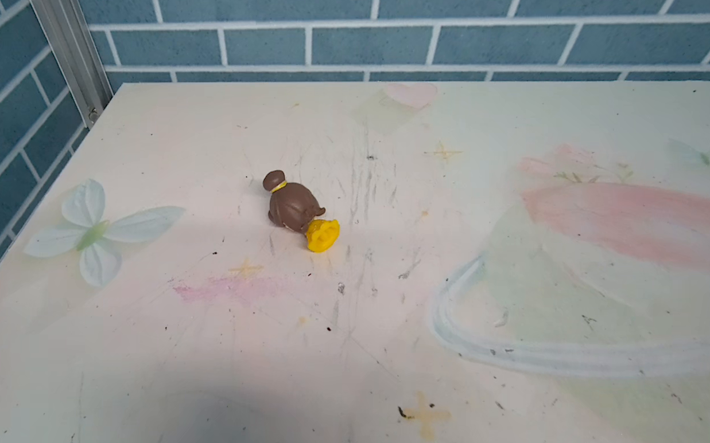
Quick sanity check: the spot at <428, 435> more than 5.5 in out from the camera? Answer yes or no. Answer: Yes.
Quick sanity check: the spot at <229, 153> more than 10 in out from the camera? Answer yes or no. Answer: Yes.
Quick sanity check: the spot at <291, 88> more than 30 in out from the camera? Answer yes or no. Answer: No.
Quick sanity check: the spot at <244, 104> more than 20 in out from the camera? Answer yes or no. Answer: No.
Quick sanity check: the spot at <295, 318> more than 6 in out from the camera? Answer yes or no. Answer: Yes.
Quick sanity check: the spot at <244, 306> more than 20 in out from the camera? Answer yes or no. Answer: No.
